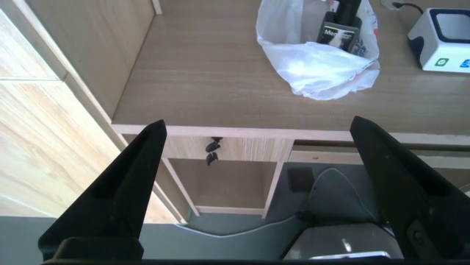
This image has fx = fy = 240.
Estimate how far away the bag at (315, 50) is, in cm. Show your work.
True size ≈ 19.5 cm
Endpoints: (264, 50), (378, 50)
Size in pixels = 378 − 264 = 114 px
Distance = focal length × true size / size in pixels = 240 × 19.5 / 114 = 41.1 cm
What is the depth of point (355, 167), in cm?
111.7
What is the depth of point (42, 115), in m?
0.360
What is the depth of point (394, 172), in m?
0.097
